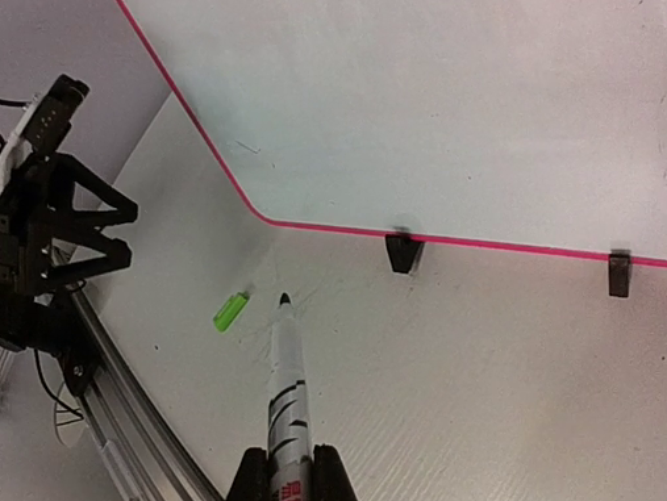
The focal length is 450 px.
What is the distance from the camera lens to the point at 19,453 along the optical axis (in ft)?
1.785

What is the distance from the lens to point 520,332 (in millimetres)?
282

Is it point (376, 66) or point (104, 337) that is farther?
point (104, 337)

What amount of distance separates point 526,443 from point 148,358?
0.394 meters

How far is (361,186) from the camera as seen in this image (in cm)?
31.6

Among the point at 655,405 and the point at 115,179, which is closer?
the point at 655,405

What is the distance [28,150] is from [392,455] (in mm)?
336

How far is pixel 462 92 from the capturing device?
0.718ft

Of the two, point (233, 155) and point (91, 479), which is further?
point (91, 479)

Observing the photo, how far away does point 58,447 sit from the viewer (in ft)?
1.601

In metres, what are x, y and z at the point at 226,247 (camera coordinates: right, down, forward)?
(-0.111, -0.003, 0.463)

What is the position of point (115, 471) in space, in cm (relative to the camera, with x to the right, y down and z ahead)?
(-23.0, 24.2, 41.0)

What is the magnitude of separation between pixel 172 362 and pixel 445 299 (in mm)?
289

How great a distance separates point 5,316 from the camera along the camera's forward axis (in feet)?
1.442

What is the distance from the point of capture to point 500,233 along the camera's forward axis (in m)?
0.283

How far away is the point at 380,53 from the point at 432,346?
198mm

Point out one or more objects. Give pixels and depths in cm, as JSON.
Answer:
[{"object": "uncapped marker", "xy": [287, 379], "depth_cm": 10.9}]

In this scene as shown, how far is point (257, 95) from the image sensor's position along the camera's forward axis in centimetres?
29.1
